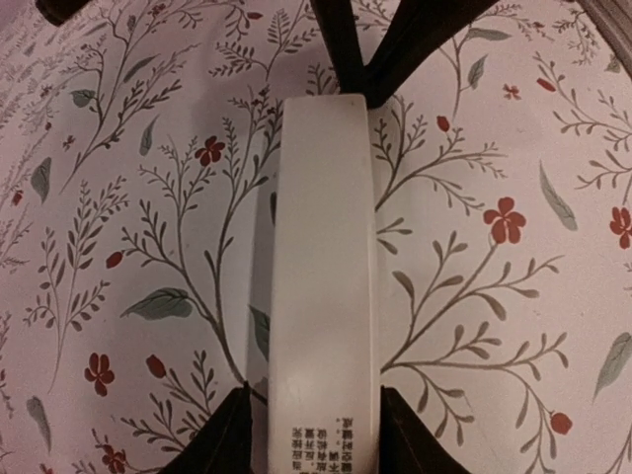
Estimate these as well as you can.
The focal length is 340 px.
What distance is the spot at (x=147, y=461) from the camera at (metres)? approximately 0.095 metres
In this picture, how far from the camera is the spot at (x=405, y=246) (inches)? approximately 4.4 inches
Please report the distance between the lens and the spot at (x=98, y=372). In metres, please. approximately 0.109 metres
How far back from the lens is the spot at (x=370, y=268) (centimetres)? approximately 8.6 centimetres
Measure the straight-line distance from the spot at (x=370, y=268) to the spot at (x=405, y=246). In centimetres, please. approximately 3.2 centimetres
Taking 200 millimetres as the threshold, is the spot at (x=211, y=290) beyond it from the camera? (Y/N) N
